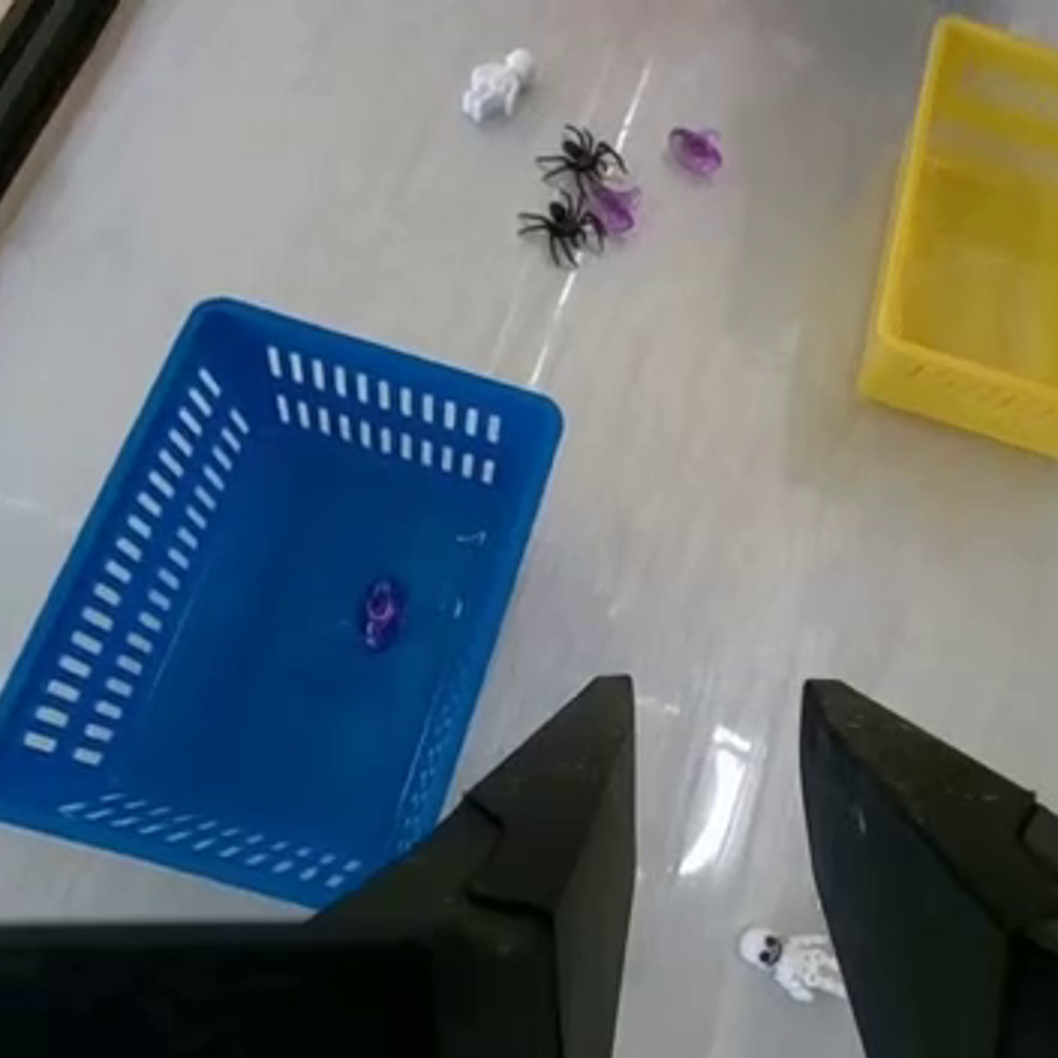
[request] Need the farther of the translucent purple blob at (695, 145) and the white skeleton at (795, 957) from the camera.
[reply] the translucent purple blob
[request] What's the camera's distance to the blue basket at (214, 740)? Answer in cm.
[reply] 29.8 cm
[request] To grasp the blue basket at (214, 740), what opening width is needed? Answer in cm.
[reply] 11.4 cm
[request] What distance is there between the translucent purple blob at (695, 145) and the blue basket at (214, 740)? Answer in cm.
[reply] 28.9 cm
